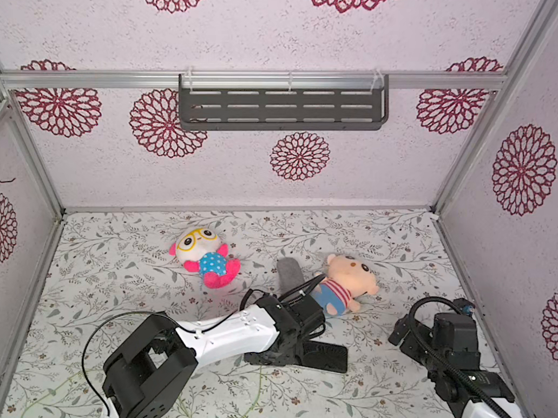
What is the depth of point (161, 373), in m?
0.496
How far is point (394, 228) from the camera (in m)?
1.198
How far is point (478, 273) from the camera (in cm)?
110.2
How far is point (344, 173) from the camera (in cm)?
118.7
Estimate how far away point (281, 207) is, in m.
1.277
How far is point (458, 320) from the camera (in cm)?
64.5
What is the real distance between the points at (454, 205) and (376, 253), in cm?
32.1
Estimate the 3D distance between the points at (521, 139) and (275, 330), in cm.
78.6
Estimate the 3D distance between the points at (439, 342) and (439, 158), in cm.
68.2
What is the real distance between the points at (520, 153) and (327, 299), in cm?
56.5
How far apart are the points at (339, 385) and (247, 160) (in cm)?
64.4
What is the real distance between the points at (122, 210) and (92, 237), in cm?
14.2
